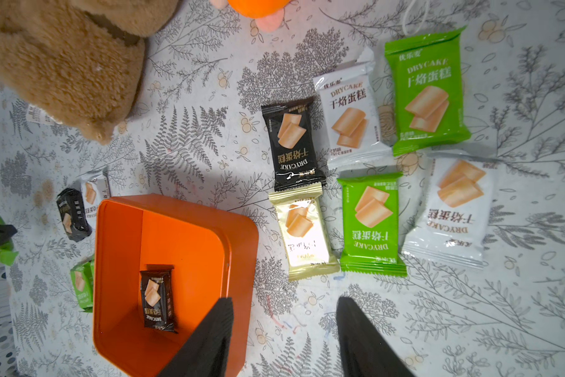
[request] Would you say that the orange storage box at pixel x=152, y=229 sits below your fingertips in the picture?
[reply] No.
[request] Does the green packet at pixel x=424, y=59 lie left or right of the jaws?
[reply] Right.
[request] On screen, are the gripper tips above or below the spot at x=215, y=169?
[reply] Below.
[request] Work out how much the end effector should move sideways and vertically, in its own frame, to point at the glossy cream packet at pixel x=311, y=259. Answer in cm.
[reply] 2.5cm to the right and 6.0cm down.
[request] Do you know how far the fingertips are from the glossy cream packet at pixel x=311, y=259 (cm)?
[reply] 11.1cm.
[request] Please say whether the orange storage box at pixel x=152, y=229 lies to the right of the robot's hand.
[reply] No.
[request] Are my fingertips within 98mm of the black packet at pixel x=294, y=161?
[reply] No.
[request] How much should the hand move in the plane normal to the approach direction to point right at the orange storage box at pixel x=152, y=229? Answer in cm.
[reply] 18.5cm to the left and 9.1cm down.
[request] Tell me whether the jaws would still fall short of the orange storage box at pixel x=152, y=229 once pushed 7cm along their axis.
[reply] Yes.
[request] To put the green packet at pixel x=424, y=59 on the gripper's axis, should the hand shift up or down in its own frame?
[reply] Up.
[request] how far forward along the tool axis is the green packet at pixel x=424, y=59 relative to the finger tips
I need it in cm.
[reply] 12.4cm.
